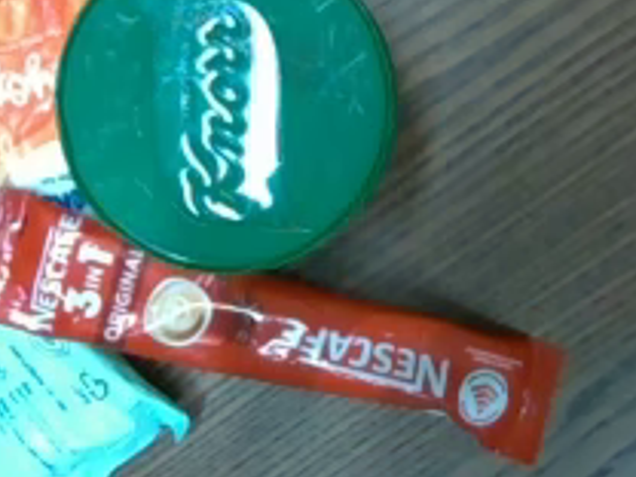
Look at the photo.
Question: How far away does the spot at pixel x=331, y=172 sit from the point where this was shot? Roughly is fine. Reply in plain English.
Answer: About 19 cm.

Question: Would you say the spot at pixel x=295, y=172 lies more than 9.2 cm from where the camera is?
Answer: Yes.

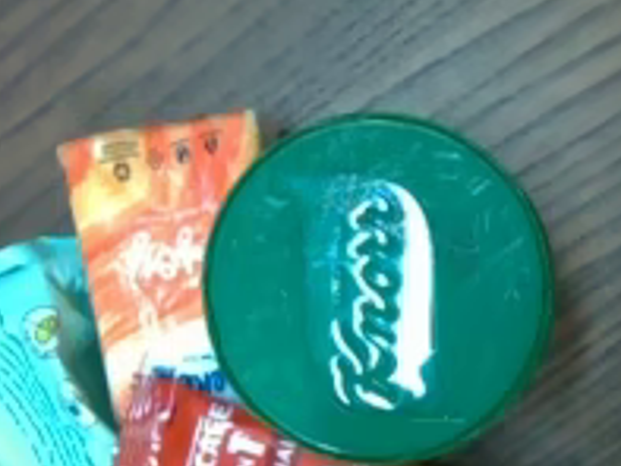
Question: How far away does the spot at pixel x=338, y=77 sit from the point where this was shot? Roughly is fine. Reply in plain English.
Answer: About 28 cm.

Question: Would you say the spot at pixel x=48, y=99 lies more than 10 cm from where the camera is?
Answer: Yes.

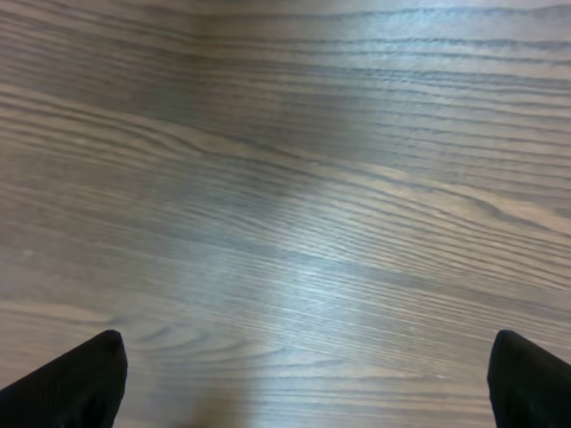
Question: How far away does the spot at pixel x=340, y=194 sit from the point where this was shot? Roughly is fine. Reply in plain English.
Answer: About 25 cm.

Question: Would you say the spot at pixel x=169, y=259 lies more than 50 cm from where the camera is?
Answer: No.

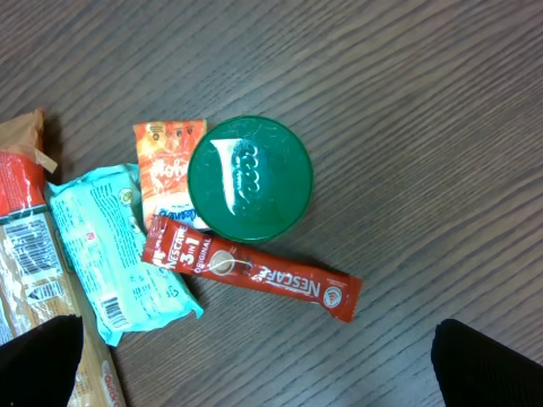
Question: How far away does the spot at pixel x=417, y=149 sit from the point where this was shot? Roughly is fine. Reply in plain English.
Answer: About 27 cm.

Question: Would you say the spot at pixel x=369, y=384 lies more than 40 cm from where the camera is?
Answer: No.

